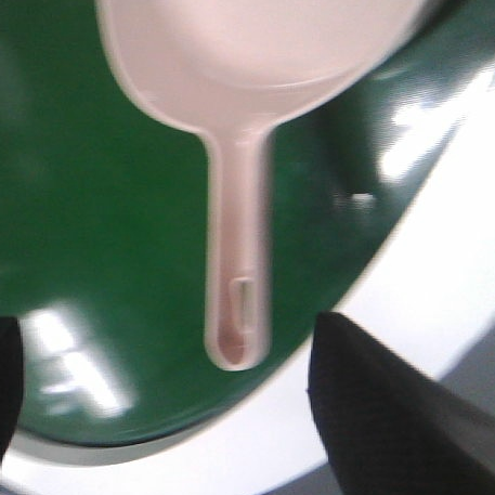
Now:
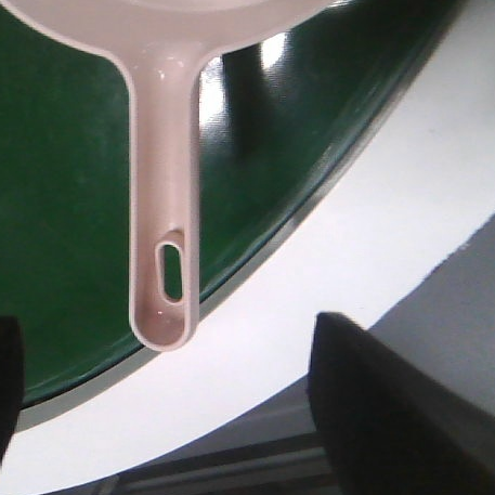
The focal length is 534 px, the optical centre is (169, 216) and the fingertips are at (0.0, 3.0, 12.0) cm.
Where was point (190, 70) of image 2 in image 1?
[259, 138]
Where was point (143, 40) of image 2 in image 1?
[231, 117]
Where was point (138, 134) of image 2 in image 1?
[222, 192]
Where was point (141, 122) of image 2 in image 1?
[225, 183]
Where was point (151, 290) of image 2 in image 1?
[232, 319]
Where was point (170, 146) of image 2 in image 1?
[247, 200]
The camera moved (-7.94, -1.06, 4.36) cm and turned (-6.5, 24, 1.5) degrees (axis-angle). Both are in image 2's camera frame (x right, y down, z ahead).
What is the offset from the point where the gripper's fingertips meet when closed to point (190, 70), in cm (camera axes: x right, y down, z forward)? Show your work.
In image 1: (259, 138)
Lens distortion: small
With the camera's turn undone = (259, 138) rotated by (6.5, -24, -1.5) degrees = (28, 72)
Disparity in x = 28 - 190 = -162 px
Pixels from centre = 28 - 169 = -141 px
Depth = (focal length * move right - pixels from centre * move ahead) / disparity = (534 * (-7.94) - (-141) * 4.36) / (-162) = (-4239.96 - (-614.76)) / (-162) = -3625.2 / (-162) = 22.4 cm
Right of the camera = (x - centre x) * depth / focal length = (190 - 169) * 22.4 / 534 = 0.9 cm
Down from the camera = (y - centre y) * depth / focal length = (70 - 216) * 22.4 / 534 = -6.1 cm
Offset = (right, down, depth) - fingertips = (0.9, -6.1, 22.4) - (0.0, 3.0, 12.0) = (0.9, -9.1, 10.4) cm
Between the fingers? no
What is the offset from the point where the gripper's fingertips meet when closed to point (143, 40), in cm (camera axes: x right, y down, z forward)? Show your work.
In image 1: (231, 117)
Lens distortion: small
With the camera's turn undone = (231, 117) rotated by (6.5, -24, -1.5) degrees = (-4, 48)
Disparity in x = -4 - 143 = -147 px
Pixels from centre = -4 - 169 = -173 px
Depth = (focal length * move right - pixels from centre * move ahead) / disparity = (534 * (-7.94) - (-173) * 4.36) / (-147) = (-4239.96 - (-754.28)) / (-147) = -3485.68 / (-147) = 23.7 cm
Right of the camera = (x - centre x) * depth / focal length = (143 - 169) * 23.7 / 534 = -1.2 cm
Down from the camera = (y - centre y) * depth / focal length = (40 - 216) * 23.7 / 534 = -7.8 cm
Offset = (right, down, depth) - fingertips = (-1.2, -7.8, 23.7) - (0.0, 3.0, 12.0) = (-1.2, -10.8, 11.7) cm
Between the fingers? no
